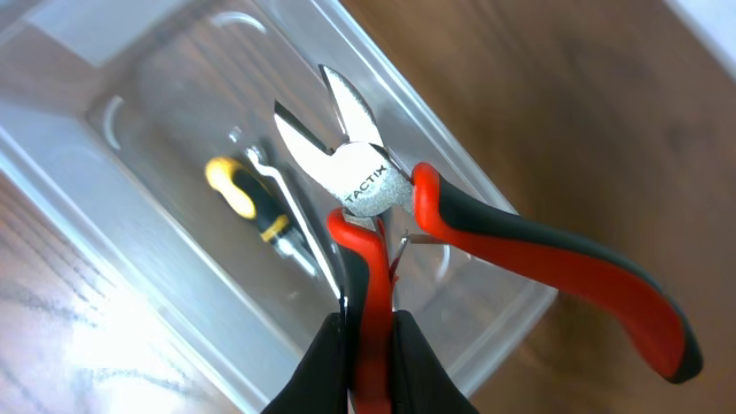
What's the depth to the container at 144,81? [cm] 28.4 cm
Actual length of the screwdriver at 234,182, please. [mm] 115 mm
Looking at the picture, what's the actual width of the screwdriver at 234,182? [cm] 2.5 cm
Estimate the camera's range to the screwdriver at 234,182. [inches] 10.6 in
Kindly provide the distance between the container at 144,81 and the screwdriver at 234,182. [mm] 110 mm
